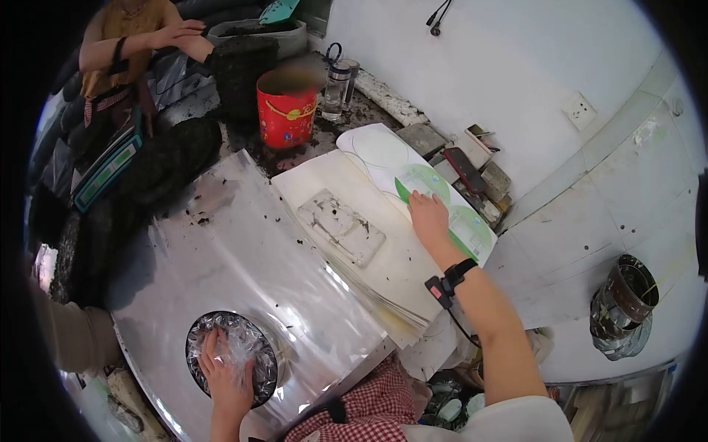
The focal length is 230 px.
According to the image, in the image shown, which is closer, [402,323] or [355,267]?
[402,323]

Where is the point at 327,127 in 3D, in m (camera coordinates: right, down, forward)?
(-0.136, -0.312, 0.668)

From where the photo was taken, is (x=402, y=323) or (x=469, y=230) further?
(x=469, y=230)

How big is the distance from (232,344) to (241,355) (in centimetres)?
2.6

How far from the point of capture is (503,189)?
619mm

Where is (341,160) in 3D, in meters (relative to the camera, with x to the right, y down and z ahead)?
(-0.077, -0.175, 0.602)

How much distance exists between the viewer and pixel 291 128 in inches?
21.00

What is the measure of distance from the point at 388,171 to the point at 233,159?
1.422 feet

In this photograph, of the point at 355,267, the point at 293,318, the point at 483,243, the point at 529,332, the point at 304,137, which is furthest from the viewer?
the point at 529,332

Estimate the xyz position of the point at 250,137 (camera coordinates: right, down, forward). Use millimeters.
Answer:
(-363, -264, 579)

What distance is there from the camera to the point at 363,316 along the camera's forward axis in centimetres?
44.1

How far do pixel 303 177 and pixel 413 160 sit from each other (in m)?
0.30

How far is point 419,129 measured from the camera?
27.83 inches

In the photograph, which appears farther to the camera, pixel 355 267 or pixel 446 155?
pixel 446 155

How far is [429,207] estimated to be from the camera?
1.519 ft

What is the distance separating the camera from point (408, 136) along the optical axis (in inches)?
26.52

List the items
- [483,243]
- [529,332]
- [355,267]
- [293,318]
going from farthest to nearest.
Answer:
1. [529,332]
2. [483,243]
3. [355,267]
4. [293,318]

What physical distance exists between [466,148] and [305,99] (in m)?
0.50

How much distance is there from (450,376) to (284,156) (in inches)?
51.84

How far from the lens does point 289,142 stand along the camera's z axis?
573 mm

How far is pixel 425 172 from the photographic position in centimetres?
58.9

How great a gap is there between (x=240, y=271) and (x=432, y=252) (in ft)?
1.31

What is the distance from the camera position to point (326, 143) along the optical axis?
2.080 ft
